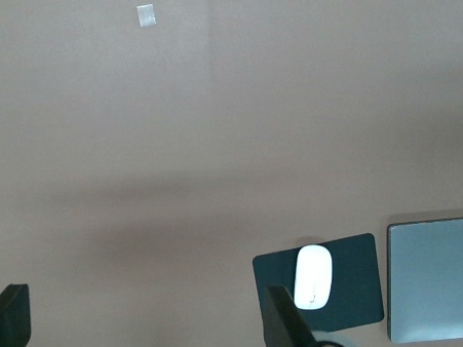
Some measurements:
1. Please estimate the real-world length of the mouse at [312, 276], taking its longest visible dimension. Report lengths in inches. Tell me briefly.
The length of the mouse at [312, 276] is about 4.3 in.
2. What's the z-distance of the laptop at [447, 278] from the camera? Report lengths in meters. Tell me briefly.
The laptop at [447, 278] is at a depth of 0.666 m.
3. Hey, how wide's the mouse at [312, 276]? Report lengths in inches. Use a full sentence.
The width across the mouse at [312, 276] works out to 2.3 in.
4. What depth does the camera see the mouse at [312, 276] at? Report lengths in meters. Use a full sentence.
In this image, the depth of the mouse at [312, 276] is roughly 0.647 m.
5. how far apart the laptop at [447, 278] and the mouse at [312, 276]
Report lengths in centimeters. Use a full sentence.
In the real scene, the laptop at [447, 278] and the mouse at [312, 276] are separated by 23.6 cm, point to point.
